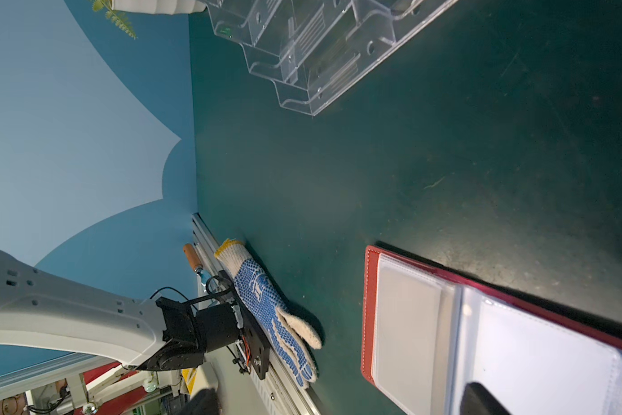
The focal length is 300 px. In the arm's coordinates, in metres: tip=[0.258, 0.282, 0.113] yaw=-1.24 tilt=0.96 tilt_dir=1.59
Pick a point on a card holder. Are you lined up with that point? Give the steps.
Card holder: at (524, 355)
Going straight down, the gripper lands at: (493, 325)
Error right in the picture ≈ 0.015 m
Error up in the picture ≈ -0.008 m
Picture right, in the arm's axes = (cos(yaw), sin(yaw)) = (cos(-1.24), sin(-1.24)) = (0.325, -0.946)
Picture up, in the arm's axes = (-sin(yaw), cos(yaw)) = (0.946, 0.325)
Move = error right × picture right + error up × picture up = 0.015 × (0.325, -0.946) + (-0.008) × (0.946, 0.325) = (-0.003, -0.017) m
New position = tip + move = (0.258, 0.282) + (-0.003, -0.017) = (0.255, 0.265) m
Distance to move = √((-0.003)² + (-0.017)²) = 0.017 m
Lined up (within 0.02 m)? 0.017 < 0.02, so yes
